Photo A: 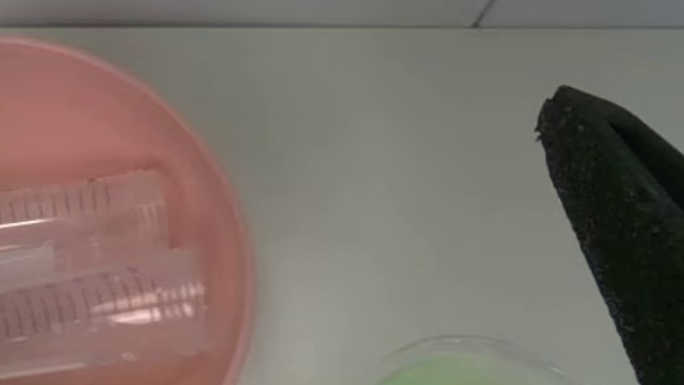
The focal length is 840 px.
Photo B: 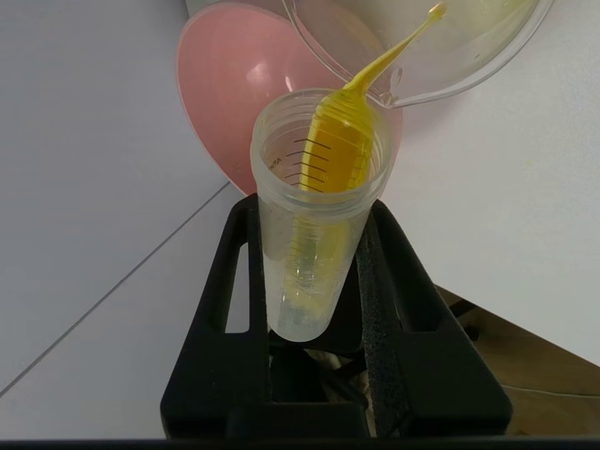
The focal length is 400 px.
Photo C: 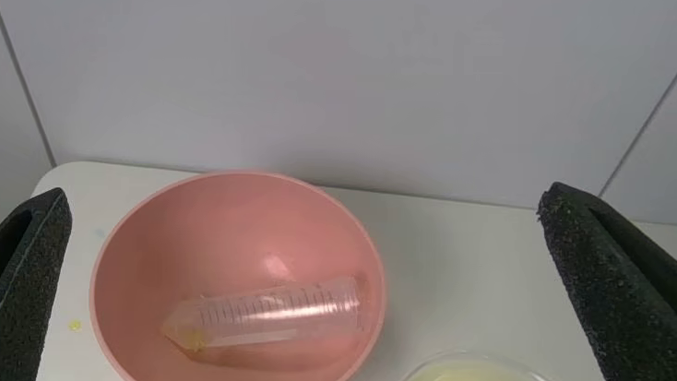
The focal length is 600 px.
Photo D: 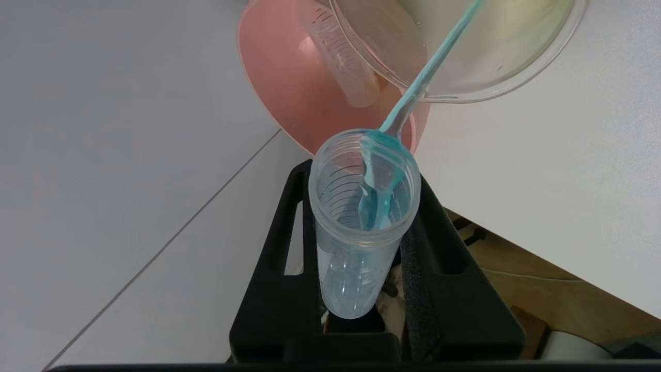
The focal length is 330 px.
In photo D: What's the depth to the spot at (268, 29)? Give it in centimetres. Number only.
24.2

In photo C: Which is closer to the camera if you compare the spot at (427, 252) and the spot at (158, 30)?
spot at (158, 30)

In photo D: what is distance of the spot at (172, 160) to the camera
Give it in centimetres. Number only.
32.0

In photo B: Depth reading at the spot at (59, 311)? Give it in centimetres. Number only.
32.2

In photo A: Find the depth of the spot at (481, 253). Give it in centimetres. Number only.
36.5

